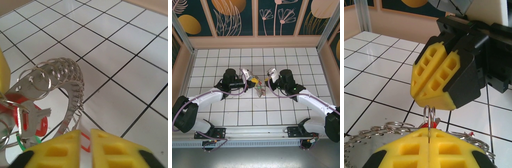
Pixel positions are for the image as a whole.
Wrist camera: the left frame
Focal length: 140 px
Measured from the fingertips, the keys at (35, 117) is 4.2 centimetres away.
